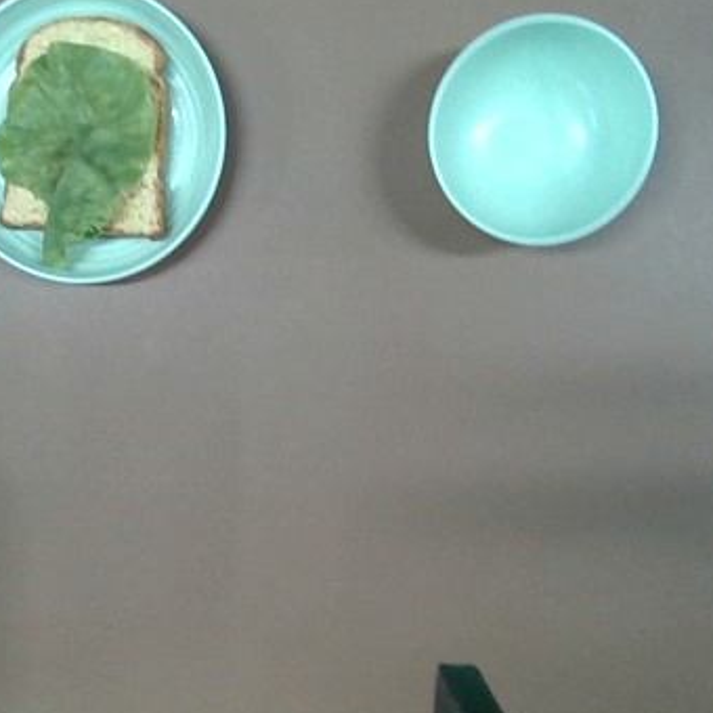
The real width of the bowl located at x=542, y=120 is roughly 14 centimeters.
